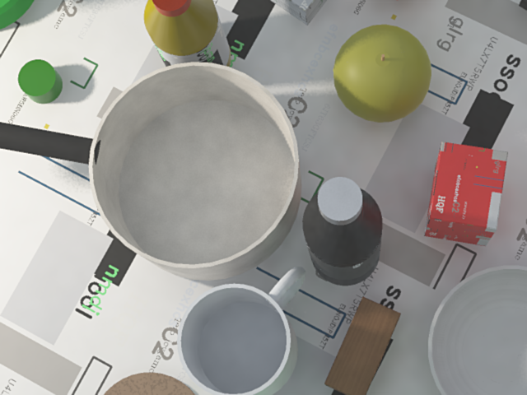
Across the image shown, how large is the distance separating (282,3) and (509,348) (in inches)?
14.16

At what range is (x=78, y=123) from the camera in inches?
41.25

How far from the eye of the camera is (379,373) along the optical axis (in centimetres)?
98.2

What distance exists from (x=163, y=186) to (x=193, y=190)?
0.027 m

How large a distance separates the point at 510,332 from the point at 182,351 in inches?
11.03

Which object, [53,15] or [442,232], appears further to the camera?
[53,15]

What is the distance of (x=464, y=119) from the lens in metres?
1.019

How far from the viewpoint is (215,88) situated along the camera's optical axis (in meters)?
1.004

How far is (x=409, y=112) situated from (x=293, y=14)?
0.483ft

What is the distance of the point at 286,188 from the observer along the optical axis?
3.333 ft

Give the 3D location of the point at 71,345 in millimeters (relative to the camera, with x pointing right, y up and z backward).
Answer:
(-167, -128, -1008)

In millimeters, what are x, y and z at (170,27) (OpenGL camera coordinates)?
(-74, 134, -918)

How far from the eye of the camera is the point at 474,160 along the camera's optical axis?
92.4 centimetres

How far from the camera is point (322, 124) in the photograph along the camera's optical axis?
1029 mm

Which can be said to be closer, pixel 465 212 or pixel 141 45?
pixel 465 212

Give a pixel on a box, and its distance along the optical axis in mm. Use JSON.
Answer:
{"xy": [466, 193], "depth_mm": 920}

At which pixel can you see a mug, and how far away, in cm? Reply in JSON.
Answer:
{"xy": [240, 338], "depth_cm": 99.3}

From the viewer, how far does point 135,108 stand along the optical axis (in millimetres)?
988

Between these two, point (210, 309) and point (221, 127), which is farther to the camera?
point (221, 127)
